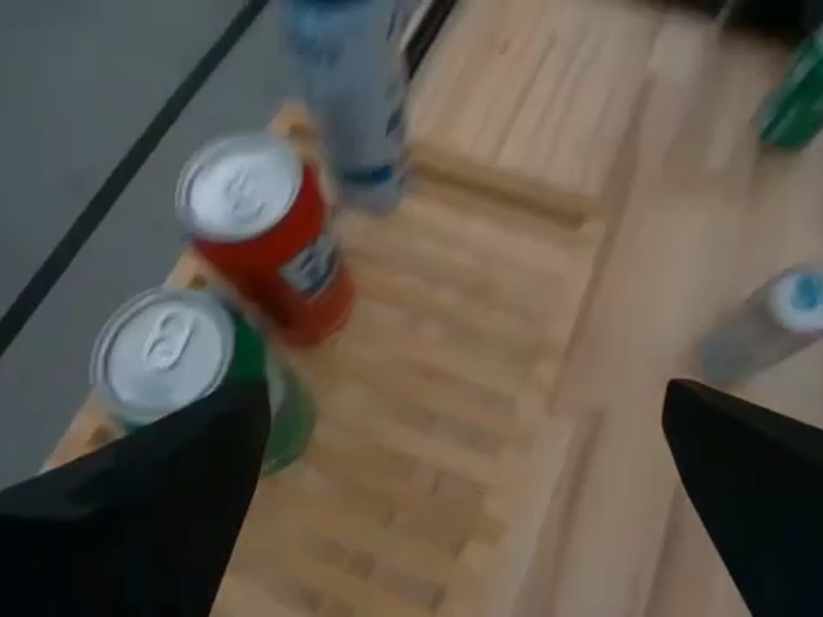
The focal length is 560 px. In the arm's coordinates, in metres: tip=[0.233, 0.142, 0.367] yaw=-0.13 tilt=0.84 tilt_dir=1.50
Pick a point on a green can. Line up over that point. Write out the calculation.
Green can: at (167, 357)
Going straight down, the gripper lands at: (478, 533)
Gap right in the picture: about -0.115 m
Gap up in the picture: about 0.048 m
Picture right, in the arm's axes = (cos(yaw), sin(yaw)) = (cos(-0.13), sin(-0.13)) = (0.992, -0.130)
Picture up, in the arm's axes = (-sin(yaw), cos(yaw)) = (0.130, 0.992)
Move = gap right * picture right + gap up * picture up = -0.115 * (0.992, -0.130) + 0.048 * (0.130, 0.992) = (-0.108, 0.063) m
Goal = tip + move = (0.233, 0.142) + (-0.108, 0.063) = (0.125, 0.205) m
Length of the move = sqrt((-0.108)^2 + 0.063^2) = 0.125 m
Lined up before moving (within 0.02 m)? 0.125 >= 0.02, so no
